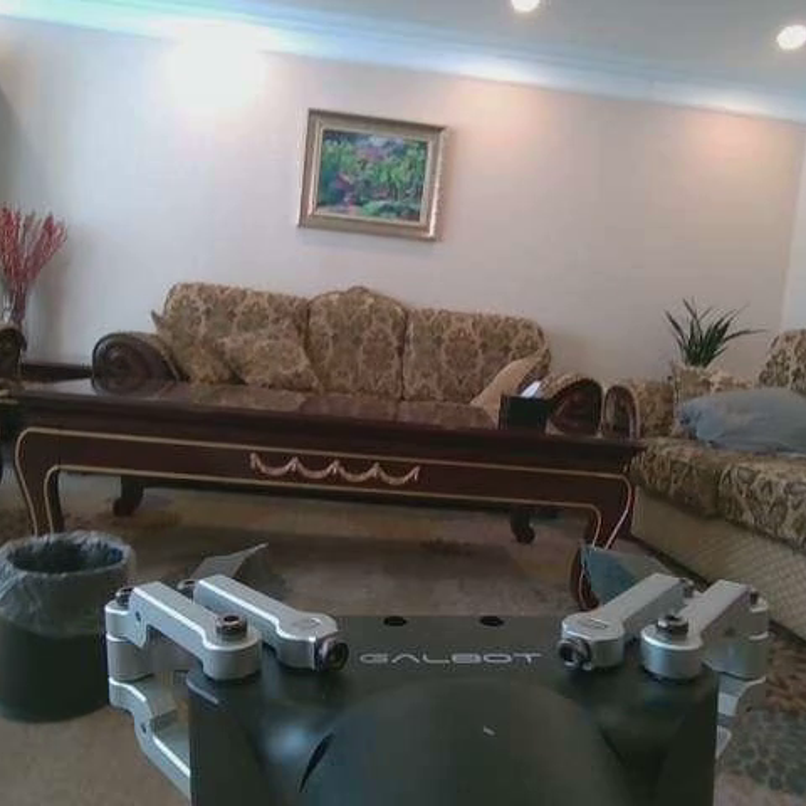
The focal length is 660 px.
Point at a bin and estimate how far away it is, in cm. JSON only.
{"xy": [56, 612], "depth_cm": 108.1}
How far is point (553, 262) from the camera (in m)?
3.848
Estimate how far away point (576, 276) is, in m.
3.863
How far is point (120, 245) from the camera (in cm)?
364.1
